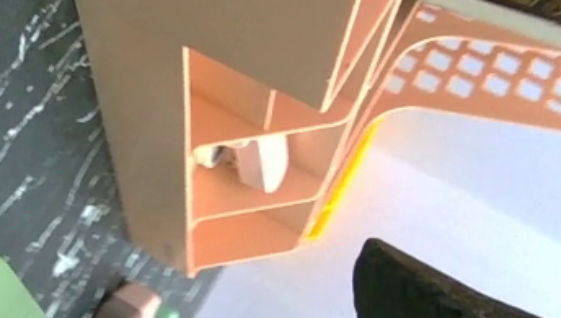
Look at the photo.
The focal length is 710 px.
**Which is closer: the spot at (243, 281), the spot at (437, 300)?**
In this photo, of the spot at (243, 281) and the spot at (437, 300), the one closer to the camera is the spot at (437, 300).

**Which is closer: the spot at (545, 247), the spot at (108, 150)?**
In this photo, of the spot at (545, 247) and the spot at (108, 150), the one closer to the camera is the spot at (108, 150).

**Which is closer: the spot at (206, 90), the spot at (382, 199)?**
In this photo, of the spot at (206, 90) and the spot at (382, 199), the one closer to the camera is the spot at (206, 90).

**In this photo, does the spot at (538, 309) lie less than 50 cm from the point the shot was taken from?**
No

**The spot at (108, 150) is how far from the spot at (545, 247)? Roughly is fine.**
The distance of the spot at (545, 247) from the spot at (108, 150) is about 77 cm.

